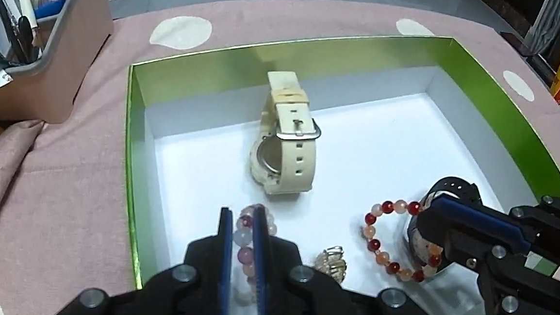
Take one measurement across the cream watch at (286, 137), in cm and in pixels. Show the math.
Actual size: about 7.8 cm
Edges: (277, 196), (296, 74)
Size in pixels = sqrt((296 - 277)^2 + (196 - 74)^2) = 123 px
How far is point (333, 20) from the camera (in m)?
0.346
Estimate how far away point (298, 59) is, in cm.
19.6
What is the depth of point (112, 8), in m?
1.278
